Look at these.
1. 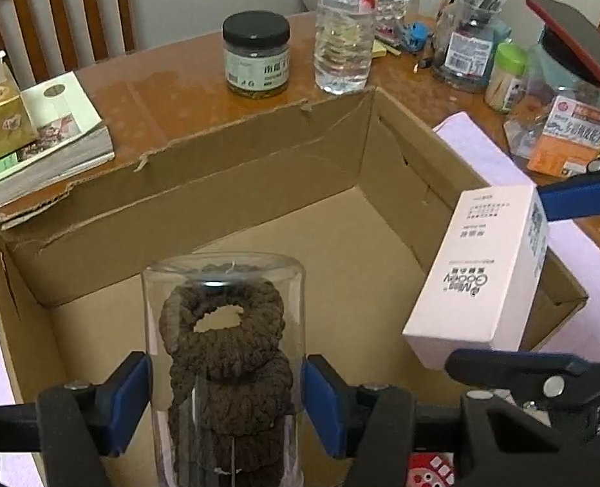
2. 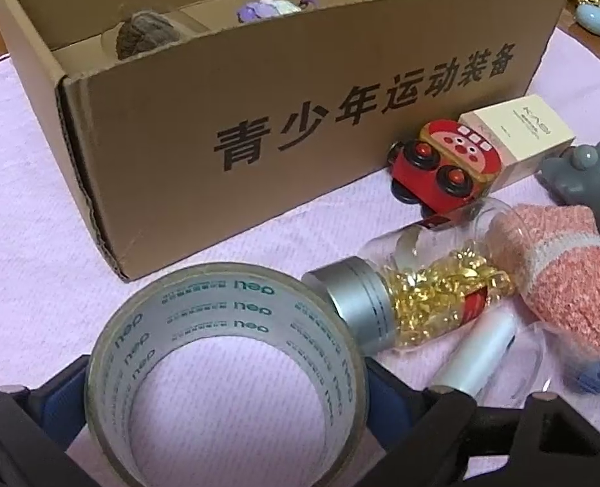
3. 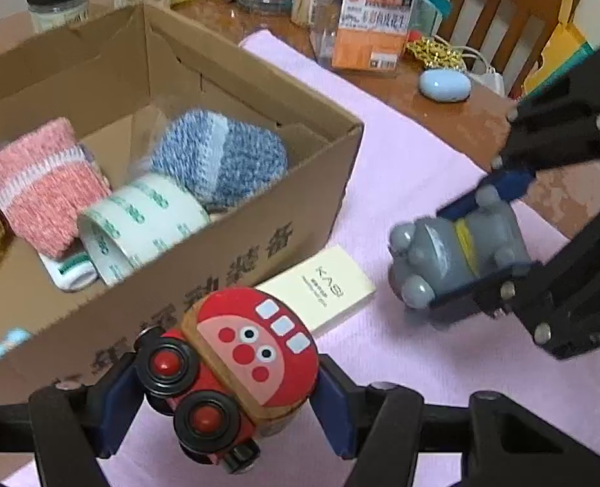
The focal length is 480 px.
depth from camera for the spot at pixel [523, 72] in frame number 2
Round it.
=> 0.27 m
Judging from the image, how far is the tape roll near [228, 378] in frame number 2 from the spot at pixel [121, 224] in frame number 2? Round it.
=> 0.07 m
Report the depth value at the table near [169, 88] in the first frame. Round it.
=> 0.52 m
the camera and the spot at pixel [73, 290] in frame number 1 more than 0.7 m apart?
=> no
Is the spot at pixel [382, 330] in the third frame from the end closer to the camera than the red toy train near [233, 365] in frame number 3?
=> no
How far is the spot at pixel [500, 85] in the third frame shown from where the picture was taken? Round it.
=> 0.93 m
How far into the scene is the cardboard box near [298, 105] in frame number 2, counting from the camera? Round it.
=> 0.17 m
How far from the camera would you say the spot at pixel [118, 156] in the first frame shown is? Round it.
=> 0.44 m
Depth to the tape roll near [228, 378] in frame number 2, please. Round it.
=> 0.18 m
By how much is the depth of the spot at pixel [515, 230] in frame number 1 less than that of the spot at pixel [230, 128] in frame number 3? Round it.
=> 0.09 m
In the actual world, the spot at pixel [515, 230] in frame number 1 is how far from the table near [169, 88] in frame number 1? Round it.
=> 0.45 m
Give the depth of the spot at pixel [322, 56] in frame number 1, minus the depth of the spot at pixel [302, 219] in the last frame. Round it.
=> 0.23 m
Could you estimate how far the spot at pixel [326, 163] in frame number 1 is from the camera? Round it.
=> 0.38 m
